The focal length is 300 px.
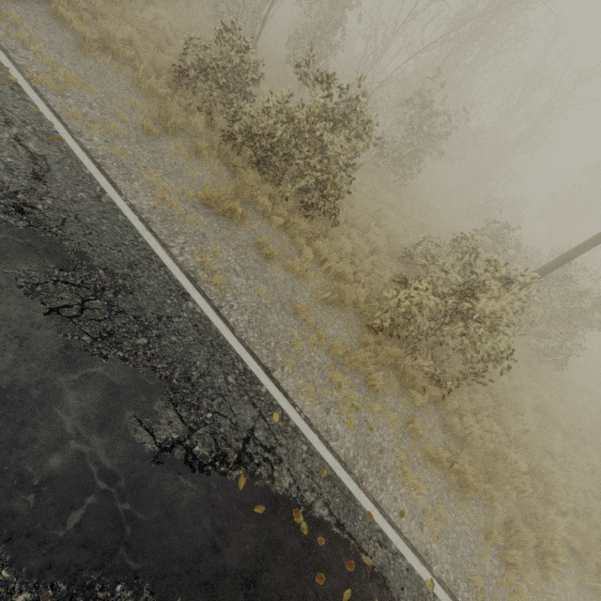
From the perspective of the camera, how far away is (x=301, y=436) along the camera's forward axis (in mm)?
4754

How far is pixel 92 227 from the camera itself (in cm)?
477

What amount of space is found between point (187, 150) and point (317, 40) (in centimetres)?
1133

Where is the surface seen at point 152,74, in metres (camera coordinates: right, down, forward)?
(-4.13, -6.30, 8.38)

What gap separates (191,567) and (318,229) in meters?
7.76

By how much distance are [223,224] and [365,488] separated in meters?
5.90

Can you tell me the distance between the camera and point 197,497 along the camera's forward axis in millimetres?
3504

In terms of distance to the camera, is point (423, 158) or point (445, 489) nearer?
point (445, 489)

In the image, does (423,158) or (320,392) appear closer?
(320,392)

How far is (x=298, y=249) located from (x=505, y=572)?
7.86 metres

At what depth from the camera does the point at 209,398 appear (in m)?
4.25

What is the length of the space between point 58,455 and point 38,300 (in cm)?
191

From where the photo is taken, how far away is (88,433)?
10.8ft

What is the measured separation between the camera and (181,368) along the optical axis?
4.27 m

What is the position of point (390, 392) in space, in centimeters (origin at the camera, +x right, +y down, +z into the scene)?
(199, 203, 668)

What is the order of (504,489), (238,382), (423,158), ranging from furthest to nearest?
(423,158) → (504,489) → (238,382)

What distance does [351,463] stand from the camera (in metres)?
5.11

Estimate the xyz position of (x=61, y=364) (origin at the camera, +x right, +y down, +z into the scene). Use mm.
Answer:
(-2782, 749, 3498)

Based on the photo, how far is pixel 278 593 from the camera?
3.41 m

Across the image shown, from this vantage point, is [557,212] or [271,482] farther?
[557,212]

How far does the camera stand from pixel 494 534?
5.78 m

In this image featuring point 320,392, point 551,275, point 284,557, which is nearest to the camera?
point 284,557

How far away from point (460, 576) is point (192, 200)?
873 cm
